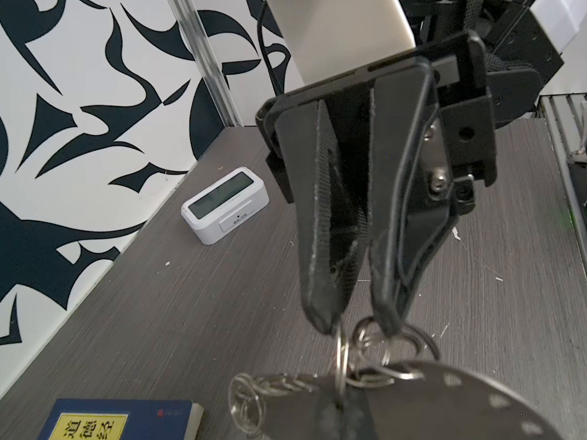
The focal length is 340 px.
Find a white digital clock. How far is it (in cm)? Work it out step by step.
Pixel: (234, 198)
Edges: (191, 228), (261, 179)
Size in pixels = sqrt((261 - 191)^2 + (228 - 179)^2) = 85 px
Real size ≈ 13.4 cm
Depth = focal length * real size / size in pixels = 340 * 13.4 / 85 = 53.6 cm
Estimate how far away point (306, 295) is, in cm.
9.2
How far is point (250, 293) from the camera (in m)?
0.48
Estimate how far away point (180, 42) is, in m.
0.74
